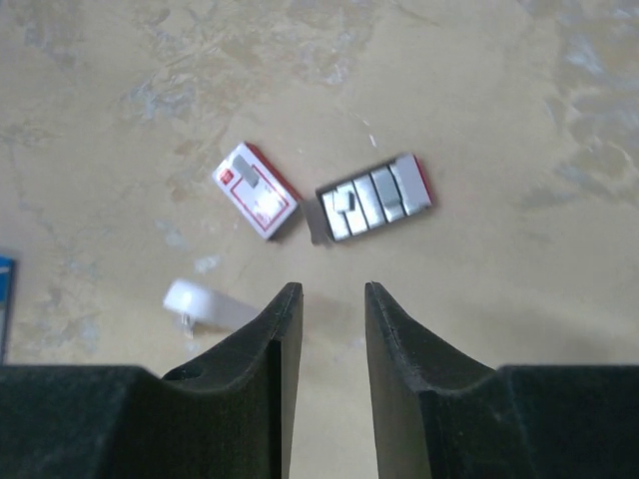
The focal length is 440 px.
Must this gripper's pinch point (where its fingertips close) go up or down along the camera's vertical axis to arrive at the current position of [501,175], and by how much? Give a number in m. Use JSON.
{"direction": "up", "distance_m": 0.059}

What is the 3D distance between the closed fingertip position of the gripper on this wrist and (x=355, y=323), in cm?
15.8

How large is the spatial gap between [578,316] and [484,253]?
0.215 ft

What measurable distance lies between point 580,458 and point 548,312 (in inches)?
10.24

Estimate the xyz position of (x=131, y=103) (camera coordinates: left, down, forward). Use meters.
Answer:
(0.162, -0.117, 0.381)

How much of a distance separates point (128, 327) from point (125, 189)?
11.8 cm

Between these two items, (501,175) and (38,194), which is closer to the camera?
(501,175)

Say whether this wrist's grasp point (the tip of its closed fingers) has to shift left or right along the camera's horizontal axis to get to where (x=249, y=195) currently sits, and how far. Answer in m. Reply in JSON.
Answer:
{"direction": "left", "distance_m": 0.055}

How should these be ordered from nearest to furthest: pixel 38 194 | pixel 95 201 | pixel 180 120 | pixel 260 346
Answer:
1. pixel 260 346
2. pixel 180 120
3. pixel 95 201
4. pixel 38 194

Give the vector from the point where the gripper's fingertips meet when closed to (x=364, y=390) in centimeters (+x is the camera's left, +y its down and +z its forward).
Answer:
(-2.7, 8.6, 14.6)

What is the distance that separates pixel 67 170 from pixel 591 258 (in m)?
0.427

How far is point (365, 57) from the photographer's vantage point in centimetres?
30.8

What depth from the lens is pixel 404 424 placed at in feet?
0.199

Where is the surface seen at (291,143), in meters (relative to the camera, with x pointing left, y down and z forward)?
(0.021, -0.071, 0.325)

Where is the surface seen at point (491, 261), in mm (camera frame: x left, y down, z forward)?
(-110, 14, 271)

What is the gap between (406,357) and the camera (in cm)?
8.1

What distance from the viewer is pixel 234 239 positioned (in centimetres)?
33.8

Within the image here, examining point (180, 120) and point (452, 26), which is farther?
point (180, 120)

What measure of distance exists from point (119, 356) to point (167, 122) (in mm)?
202

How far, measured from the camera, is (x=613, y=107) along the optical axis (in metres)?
0.251

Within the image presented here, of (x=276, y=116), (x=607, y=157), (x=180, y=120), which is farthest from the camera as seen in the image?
(x=180, y=120)

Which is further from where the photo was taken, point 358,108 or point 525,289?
point 358,108

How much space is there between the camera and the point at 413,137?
0.293m

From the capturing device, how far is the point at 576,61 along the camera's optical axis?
25.9 cm

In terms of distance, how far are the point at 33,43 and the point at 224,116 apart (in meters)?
0.235

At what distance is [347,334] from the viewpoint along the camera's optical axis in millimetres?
302

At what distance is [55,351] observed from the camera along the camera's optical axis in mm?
398
